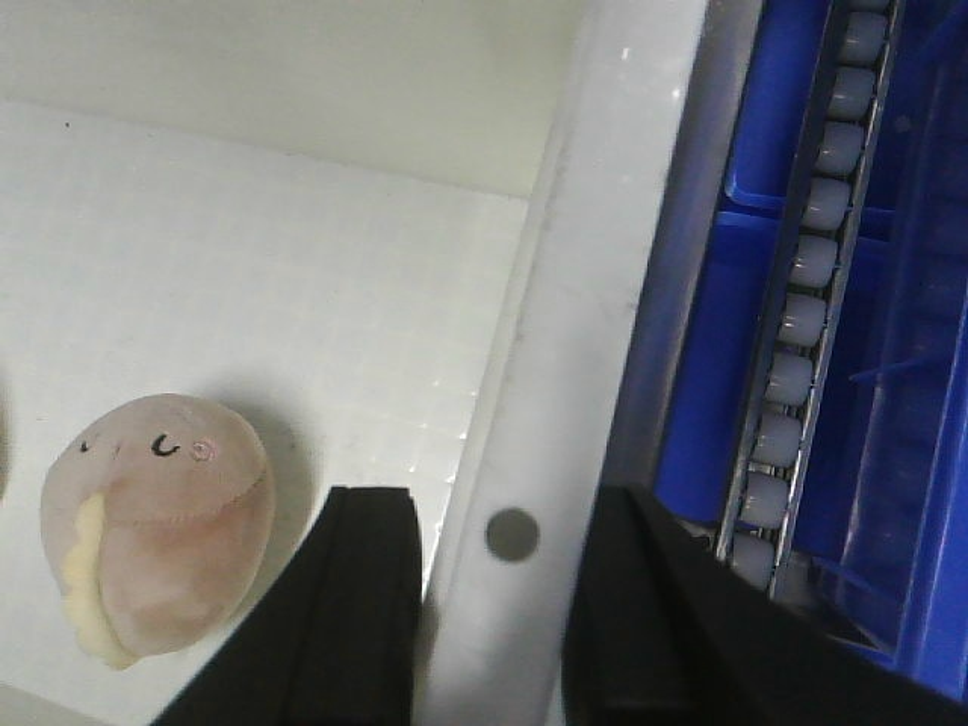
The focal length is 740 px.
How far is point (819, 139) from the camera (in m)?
0.456
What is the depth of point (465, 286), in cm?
33.5
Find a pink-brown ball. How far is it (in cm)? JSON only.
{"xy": [159, 522], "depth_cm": 24.9}
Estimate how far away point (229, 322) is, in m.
0.348
